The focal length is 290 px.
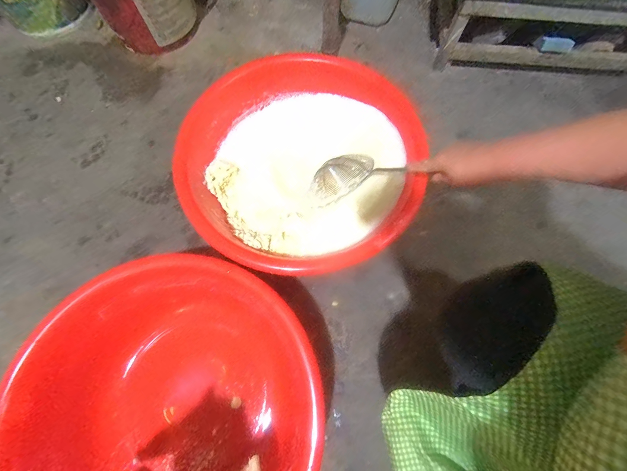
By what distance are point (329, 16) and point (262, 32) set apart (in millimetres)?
317

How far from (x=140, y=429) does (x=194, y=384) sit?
12.5 centimetres

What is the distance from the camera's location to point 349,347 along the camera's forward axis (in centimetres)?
64.9

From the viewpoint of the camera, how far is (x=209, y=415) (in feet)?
2.020

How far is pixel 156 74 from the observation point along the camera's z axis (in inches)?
35.25

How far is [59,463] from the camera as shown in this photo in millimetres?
518

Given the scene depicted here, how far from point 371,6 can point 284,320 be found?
96.5 centimetres

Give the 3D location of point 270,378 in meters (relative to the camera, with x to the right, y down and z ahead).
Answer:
(-0.090, 0.298, 0.616)

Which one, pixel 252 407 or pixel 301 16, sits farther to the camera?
pixel 301 16

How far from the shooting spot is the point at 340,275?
0.678m

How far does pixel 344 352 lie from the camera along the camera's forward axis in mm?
645

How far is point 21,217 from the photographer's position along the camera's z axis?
29.26 inches

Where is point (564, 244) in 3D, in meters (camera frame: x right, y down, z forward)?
(0.622, 0.023, 0.730)

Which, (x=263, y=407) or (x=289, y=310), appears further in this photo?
(x=263, y=407)

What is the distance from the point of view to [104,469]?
556mm

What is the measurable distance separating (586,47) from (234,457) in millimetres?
1344

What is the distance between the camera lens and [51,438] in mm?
524

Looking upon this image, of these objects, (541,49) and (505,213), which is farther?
(541,49)

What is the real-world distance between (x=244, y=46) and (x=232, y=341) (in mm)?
905

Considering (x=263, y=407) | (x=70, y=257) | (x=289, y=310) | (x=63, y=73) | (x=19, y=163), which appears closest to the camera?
(x=289, y=310)

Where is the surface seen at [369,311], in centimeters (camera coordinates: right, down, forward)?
(12.8, 17.2, 66.6)

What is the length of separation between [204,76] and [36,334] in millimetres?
759

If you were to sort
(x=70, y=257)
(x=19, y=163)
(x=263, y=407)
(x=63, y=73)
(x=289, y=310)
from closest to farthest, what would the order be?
(x=289, y=310), (x=263, y=407), (x=70, y=257), (x=19, y=163), (x=63, y=73)
